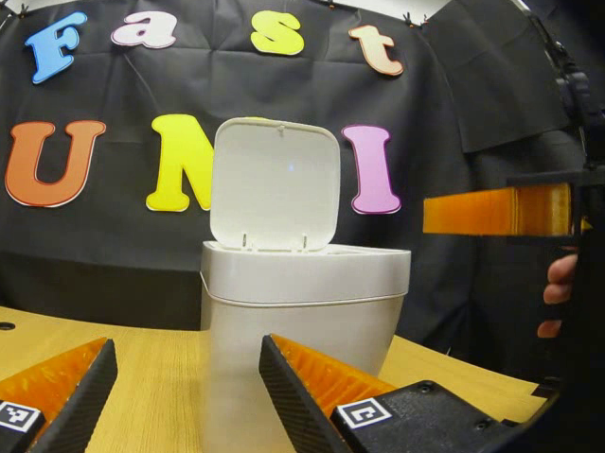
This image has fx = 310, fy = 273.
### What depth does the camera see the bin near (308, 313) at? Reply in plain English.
Roughly 21.4 cm from the viewpoint.

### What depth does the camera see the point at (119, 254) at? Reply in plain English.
Roughly 58.2 cm from the viewpoint.

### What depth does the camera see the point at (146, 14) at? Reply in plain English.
Roughly 65.6 cm from the viewpoint.

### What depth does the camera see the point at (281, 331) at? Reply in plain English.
Roughly 20.9 cm from the viewpoint.

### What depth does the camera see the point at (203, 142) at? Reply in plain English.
Roughly 68.8 cm from the viewpoint.

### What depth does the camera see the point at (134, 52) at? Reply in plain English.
Roughly 64.3 cm from the viewpoint.

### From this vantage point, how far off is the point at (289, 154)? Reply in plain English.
The depth is 40.0 cm.

